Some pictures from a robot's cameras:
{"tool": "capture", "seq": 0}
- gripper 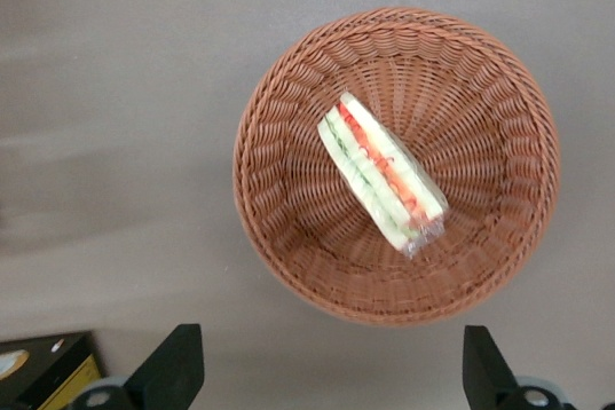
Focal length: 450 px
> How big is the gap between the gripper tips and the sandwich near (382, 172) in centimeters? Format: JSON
{"result_cm": 20.2}
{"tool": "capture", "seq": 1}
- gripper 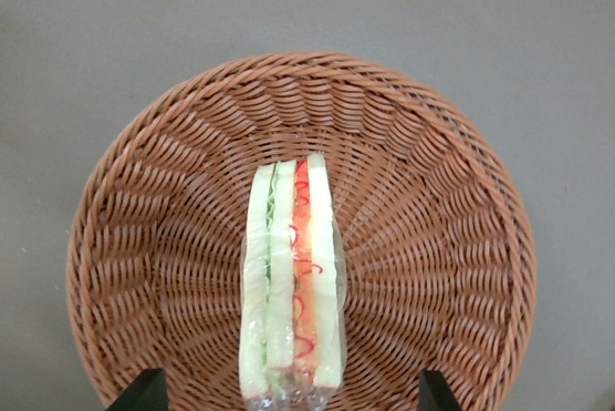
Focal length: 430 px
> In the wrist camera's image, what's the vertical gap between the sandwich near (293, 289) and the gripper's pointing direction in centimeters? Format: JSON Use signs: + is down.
{"down_cm": -1.8}
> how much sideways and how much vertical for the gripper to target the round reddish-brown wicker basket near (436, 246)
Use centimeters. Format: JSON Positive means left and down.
{"left_cm": -8.9, "down_cm": -2.4}
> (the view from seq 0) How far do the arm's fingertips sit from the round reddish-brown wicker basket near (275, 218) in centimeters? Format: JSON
{"result_cm": 28.1}
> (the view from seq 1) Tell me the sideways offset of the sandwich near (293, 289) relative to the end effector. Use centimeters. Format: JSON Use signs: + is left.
{"left_cm": 0.5}
